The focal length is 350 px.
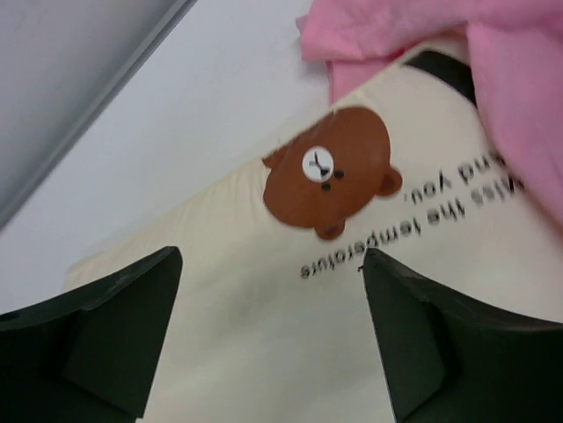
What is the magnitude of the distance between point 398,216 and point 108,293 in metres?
0.173

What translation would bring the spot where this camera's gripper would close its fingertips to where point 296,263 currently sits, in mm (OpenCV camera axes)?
(15, 18, 101)

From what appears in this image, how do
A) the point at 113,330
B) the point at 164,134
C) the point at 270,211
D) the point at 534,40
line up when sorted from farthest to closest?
the point at 164,134 > the point at 270,211 > the point at 534,40 > the point at 113,330

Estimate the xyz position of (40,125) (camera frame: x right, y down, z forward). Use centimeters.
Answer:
(-30.9, -11.5, 43.1)

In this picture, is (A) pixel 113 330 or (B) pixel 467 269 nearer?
(A) pixel 113 330

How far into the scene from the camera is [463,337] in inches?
2.56

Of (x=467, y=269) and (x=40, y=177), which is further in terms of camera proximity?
(x=40, y=177)

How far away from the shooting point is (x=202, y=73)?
0.374 meters

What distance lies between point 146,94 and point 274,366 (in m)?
0.335

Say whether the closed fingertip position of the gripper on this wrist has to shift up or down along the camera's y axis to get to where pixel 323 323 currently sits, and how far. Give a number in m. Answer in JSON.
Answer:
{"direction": "down", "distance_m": 0.058}

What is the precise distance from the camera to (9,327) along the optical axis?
0.213 feet

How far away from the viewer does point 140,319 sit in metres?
0.112

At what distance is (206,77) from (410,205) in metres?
0.270

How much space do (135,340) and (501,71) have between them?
8.41 inches

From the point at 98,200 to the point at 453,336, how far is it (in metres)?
0.469

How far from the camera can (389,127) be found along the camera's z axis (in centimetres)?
22.1

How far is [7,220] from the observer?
20.70 inches

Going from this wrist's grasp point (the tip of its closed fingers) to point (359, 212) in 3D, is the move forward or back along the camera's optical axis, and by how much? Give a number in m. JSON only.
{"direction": "forward", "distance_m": 0.080}

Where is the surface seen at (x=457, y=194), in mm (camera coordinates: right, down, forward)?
(101, -13, 199)

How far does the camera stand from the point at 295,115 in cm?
33.5

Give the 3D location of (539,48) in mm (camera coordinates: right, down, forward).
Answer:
(136, -89, 181)

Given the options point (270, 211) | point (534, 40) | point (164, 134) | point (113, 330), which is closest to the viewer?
point (113, 330)

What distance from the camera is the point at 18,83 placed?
0.373 m

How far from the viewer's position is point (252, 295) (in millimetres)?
270

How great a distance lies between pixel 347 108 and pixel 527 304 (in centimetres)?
15.8

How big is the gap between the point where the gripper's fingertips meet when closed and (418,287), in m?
0.070
